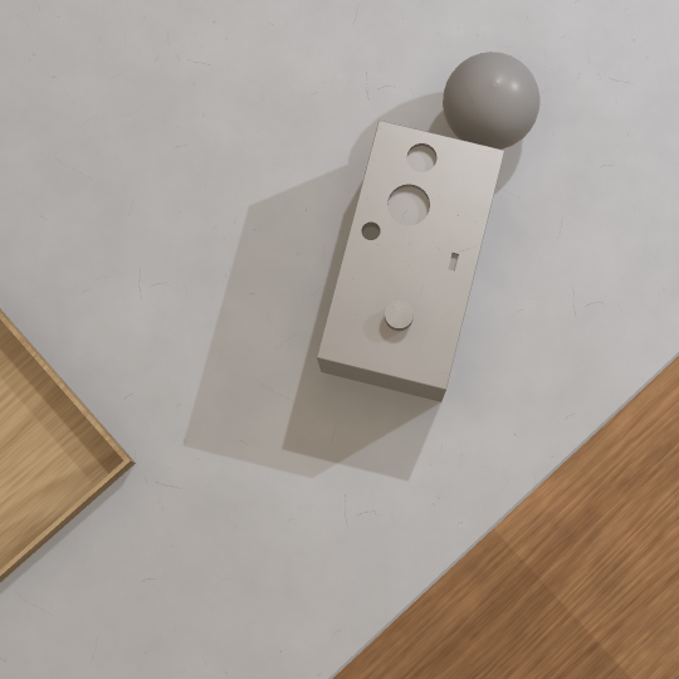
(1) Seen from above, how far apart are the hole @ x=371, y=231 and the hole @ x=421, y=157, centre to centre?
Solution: About 6.0cm
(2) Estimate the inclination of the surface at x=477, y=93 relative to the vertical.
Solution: About 66°
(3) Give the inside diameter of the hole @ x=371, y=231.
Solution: About 1.2cm
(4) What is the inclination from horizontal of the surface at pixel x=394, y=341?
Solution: About 0°
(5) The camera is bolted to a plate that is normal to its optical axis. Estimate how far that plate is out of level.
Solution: About 10°
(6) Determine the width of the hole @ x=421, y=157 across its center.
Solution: About 2.0cm
